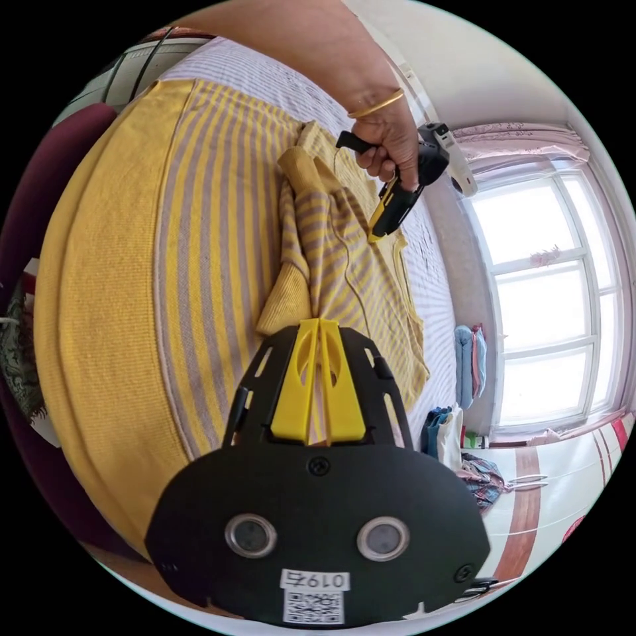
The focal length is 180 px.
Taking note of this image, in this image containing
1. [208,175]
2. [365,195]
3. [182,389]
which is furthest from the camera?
[365,195]

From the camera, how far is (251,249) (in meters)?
0.17

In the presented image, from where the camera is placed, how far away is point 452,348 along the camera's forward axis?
1070 millimetres

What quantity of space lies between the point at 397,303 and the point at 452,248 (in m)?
1.80

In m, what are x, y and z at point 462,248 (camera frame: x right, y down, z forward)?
(1.450, -0.765, 1.483)

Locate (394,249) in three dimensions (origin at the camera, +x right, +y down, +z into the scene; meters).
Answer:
(0.212, -0.212, 0.489)

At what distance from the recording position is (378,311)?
34.1 cm

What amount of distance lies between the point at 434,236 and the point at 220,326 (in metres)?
1.80

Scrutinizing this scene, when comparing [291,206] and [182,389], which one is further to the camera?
[291,206]

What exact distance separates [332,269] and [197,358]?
0.18 m

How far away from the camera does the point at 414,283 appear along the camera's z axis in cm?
59.9

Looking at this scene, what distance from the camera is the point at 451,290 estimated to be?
1.62 metres

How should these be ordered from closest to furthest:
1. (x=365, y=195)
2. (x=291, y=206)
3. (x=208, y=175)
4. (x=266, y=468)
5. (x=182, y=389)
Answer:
(x=266, y=468) → (x=182, y=389) → (x=208, y=175) → (x=291, y=206) → (x=365, y=195)

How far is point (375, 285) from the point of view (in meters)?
0.34

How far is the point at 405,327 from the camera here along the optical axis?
16.51 inches

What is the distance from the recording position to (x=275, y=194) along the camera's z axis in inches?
8.06

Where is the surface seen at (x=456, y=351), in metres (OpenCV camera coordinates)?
(1.099, 0.230, 1.268)

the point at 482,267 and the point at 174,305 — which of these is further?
the point at 482,267

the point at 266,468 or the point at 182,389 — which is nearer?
the point at 266,468

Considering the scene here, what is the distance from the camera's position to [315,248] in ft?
0.65

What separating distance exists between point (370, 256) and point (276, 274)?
213 mm

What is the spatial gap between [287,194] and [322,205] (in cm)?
4.9

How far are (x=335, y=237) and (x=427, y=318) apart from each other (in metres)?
0.59
